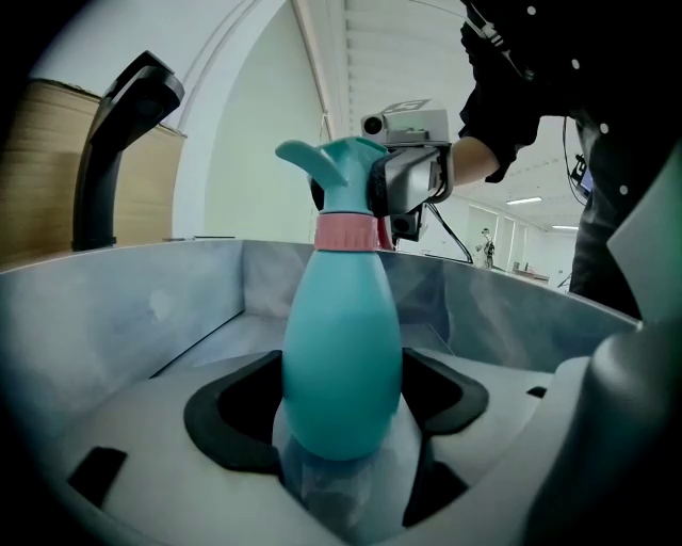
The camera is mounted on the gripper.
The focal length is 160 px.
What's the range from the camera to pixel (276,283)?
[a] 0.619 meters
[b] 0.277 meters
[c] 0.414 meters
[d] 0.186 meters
[b]
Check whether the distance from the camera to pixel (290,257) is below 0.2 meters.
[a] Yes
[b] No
[b]
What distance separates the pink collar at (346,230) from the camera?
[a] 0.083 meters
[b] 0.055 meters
[a]
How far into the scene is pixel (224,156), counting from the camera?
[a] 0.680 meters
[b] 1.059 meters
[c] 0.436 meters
[c]
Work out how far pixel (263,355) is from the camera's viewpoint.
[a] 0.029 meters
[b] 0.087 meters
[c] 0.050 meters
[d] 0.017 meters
[b]
